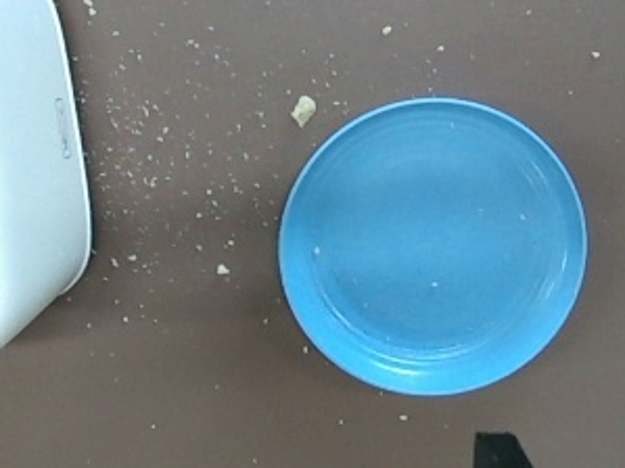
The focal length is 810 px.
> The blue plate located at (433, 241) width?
0.20 m.
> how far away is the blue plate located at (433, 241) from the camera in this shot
0.54 m.
